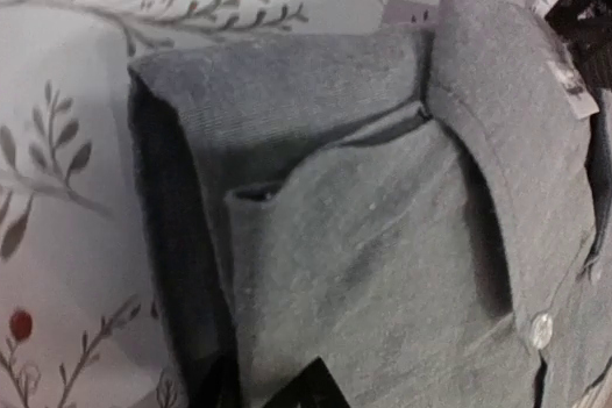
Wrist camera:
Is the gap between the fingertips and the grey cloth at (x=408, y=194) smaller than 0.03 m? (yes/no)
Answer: No
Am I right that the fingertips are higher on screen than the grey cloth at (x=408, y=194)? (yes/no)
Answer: No
